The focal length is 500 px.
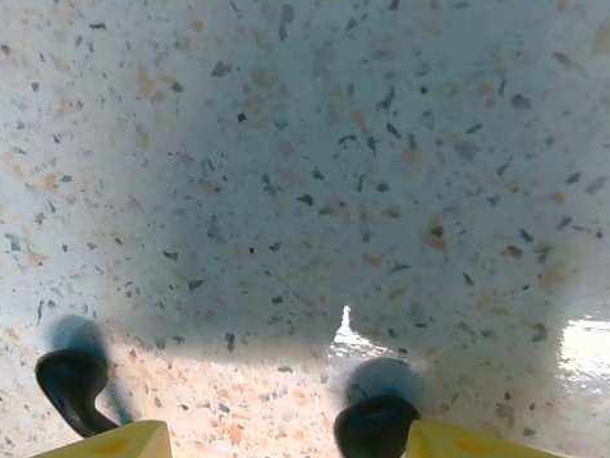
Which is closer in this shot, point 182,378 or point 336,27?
point 336,27

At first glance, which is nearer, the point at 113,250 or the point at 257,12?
the point at 257,12

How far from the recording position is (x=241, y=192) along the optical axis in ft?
0.304

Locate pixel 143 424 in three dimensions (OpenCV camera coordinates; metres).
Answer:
(-0.028, 0.034, 0.084)

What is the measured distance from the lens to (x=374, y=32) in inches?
3.12

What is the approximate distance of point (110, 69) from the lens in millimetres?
91

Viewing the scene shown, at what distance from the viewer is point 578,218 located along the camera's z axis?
81 millimetres

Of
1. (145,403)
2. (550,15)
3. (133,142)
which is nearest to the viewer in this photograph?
(550,15)

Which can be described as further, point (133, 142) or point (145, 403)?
point (145, 403)

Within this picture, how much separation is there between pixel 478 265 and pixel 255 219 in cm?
4.0

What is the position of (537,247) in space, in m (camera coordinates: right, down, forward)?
(0.038, 0.003, 0.083)

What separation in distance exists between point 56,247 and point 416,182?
0.252 feet

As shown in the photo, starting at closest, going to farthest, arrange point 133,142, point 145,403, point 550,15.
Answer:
point 550,15 < point 133,142 < point 145,403

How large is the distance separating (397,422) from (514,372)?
2.4cm

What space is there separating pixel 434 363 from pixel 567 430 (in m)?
0.027

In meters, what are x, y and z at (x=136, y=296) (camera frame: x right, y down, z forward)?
(-0.036, 0.015, 0.106)

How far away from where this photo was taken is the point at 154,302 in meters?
0.105

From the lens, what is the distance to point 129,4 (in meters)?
0.087

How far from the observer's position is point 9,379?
0.407 ft

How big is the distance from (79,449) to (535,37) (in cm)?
9.2

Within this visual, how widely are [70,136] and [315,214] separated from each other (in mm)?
51

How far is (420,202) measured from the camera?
0.281 feet

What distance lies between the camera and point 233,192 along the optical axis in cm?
9.3
